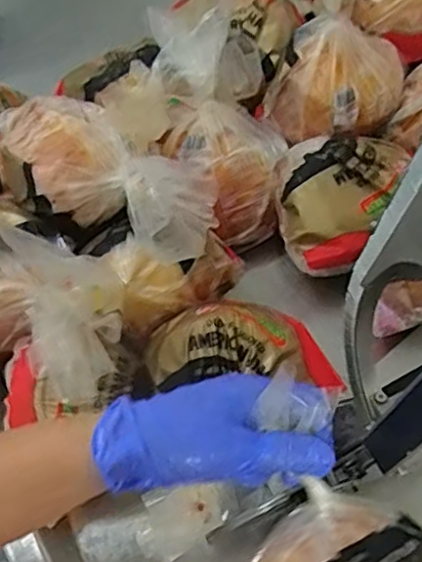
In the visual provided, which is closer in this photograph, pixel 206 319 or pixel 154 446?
pixel 154 446

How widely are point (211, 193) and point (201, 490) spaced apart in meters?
0.222

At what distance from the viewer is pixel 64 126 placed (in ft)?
1.723

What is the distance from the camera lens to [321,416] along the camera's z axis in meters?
0.366

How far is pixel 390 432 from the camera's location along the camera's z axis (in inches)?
13.37

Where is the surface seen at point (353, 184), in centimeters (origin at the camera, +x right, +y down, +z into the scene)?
(12.6, -8.5, 58.0)

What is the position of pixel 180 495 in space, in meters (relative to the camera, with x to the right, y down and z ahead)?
(-0.023, 0.160, 0.480)

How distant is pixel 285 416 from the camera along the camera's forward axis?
14.48 inches

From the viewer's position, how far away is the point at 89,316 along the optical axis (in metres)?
0.453

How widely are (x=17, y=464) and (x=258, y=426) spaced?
0.130m

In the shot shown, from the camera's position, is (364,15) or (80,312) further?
(364,15)

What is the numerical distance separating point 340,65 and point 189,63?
13.9 centimetres

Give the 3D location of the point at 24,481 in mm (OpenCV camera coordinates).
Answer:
(-98, 106, 345)

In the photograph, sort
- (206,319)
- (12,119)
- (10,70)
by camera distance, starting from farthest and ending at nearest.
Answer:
(10,70) → (12,119) → (206,319)

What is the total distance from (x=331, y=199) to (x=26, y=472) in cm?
35.5

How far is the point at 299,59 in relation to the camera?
62.3cm

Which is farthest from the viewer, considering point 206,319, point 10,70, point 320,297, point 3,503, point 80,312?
point 10,70

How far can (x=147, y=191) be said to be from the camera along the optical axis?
479 mm

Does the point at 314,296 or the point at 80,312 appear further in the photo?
the point at 314,296

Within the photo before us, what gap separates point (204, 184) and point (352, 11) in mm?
338

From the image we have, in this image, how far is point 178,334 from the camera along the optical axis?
20.23 inches

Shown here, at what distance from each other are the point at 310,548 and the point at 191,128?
390mm

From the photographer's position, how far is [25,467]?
0.344 meters
